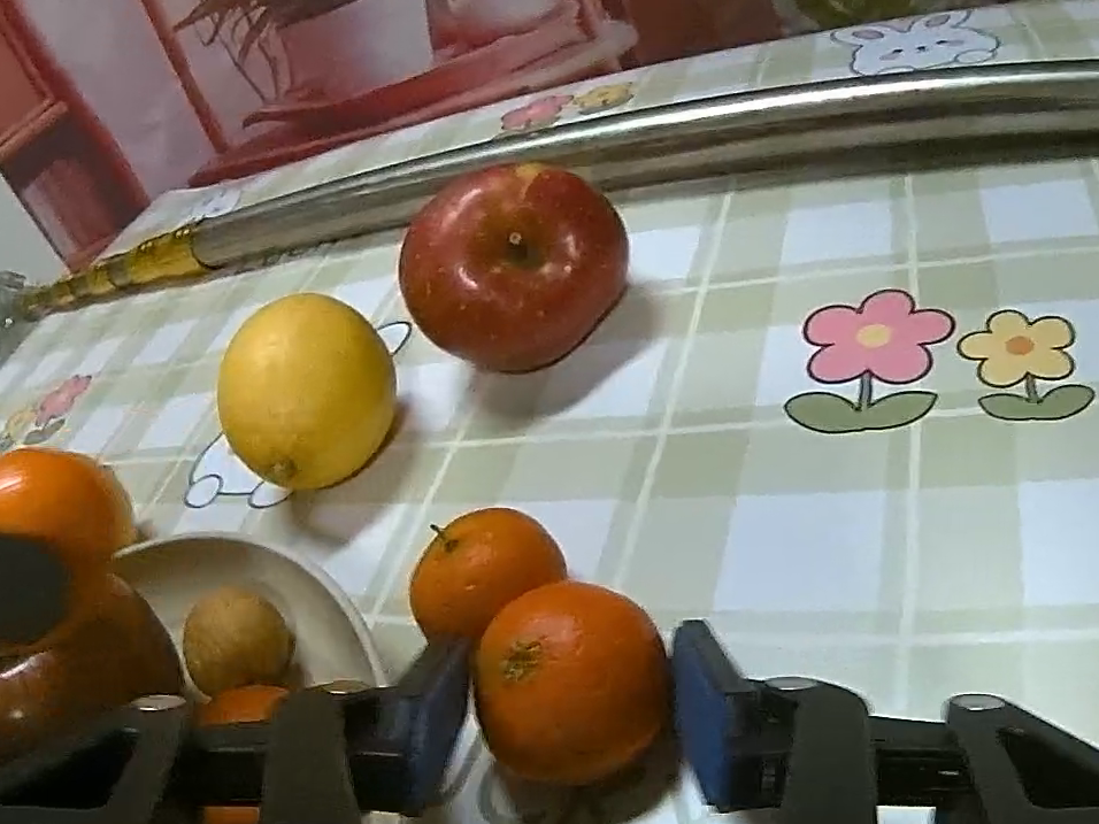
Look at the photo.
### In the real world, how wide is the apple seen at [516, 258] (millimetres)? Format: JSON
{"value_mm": 65}

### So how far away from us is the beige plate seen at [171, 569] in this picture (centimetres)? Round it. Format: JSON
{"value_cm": 23}

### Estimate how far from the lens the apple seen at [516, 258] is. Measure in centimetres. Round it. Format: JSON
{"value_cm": 24}

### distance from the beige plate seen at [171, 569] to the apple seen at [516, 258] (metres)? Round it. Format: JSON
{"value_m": 0.13}

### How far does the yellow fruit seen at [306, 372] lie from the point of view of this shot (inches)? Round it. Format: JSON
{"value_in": 9}

